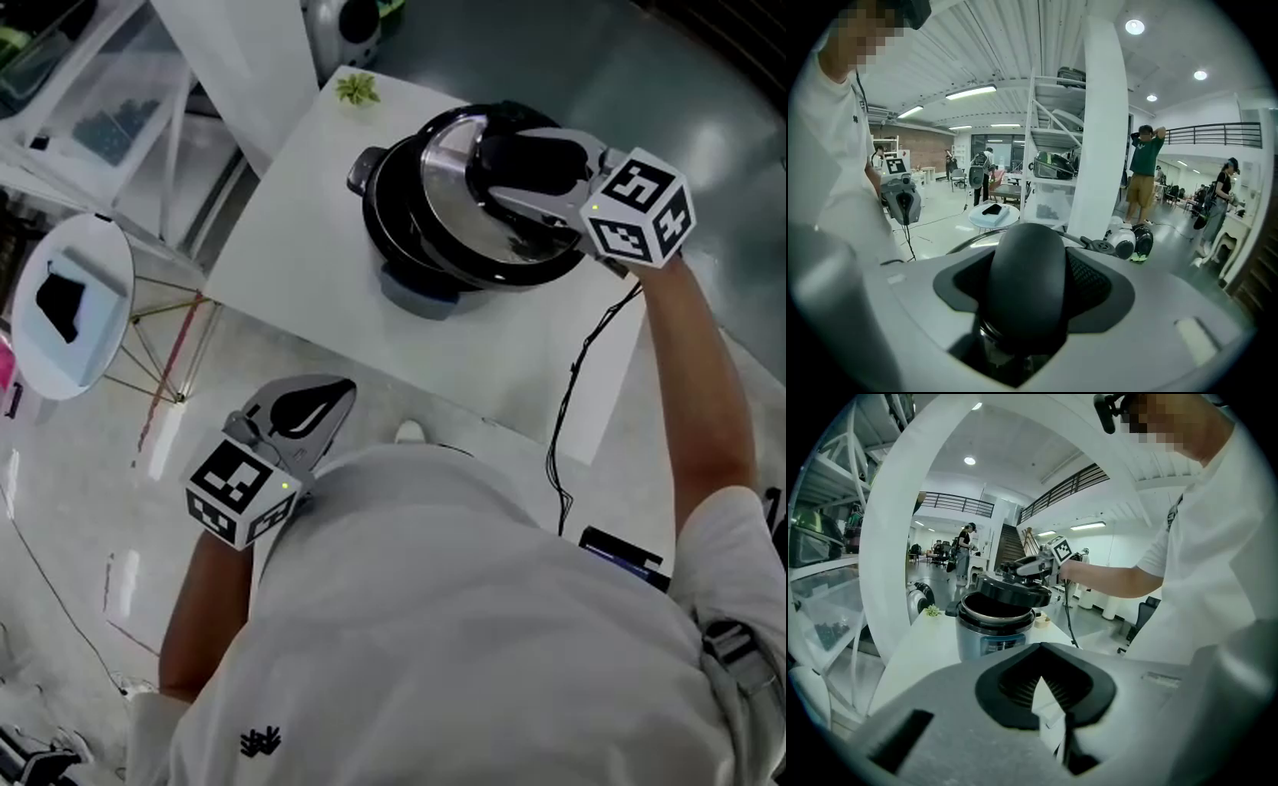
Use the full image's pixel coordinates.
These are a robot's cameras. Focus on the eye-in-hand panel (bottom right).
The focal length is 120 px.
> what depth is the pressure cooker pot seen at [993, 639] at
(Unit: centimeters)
About 24.3 cm.
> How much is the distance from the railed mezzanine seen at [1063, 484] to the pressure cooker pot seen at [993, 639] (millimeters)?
Straight line: 4565 mm.
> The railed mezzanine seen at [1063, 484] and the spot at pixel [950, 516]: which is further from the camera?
The spot at pixel [950, 516] is further away.
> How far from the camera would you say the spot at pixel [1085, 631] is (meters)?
Roughly 1.749 m from the viewpoint.
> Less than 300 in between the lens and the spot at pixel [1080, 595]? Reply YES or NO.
YES
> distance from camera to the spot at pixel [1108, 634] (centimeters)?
I'd say 204.2 cm.
